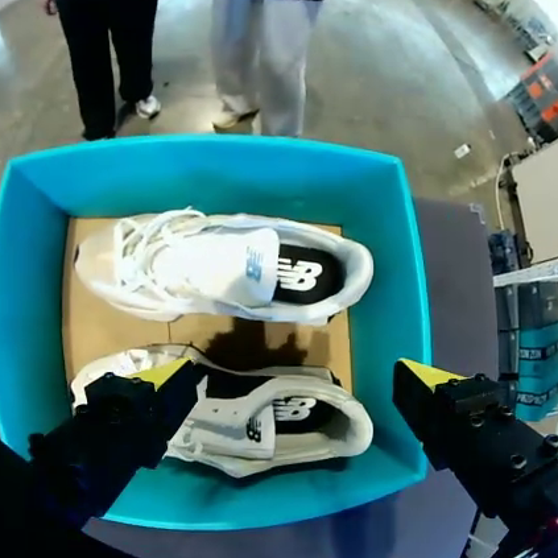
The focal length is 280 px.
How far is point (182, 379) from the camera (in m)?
0.10
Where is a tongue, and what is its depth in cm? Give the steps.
Location: (230, 264)
Endpoints: (215, 232), (215, 298)
Span in the image = 298 - 232 = 66 px
Actual span: about 5.1 cm
Depth = focal length * actual span / span in the image = 280 * 5.1 / 66 = 21.6 cm
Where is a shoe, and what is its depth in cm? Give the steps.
Location: (170, 264)
Endpoints: (222, 313), (224, 215)
Span in the image = sqrt((224 - 222)^2 + (313 - 215)^2) = 98 px
Actual span: about 7.5 cm
Depth = focal length * actual span / span in the image = 280 * 7.5 / 98 = 21.4 cm
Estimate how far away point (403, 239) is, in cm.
22.9
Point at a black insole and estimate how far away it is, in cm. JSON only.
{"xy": [311, 275], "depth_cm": 26.2}
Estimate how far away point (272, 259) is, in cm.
21.0
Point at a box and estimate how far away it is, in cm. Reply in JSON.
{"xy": [306, 181], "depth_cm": 25.3}
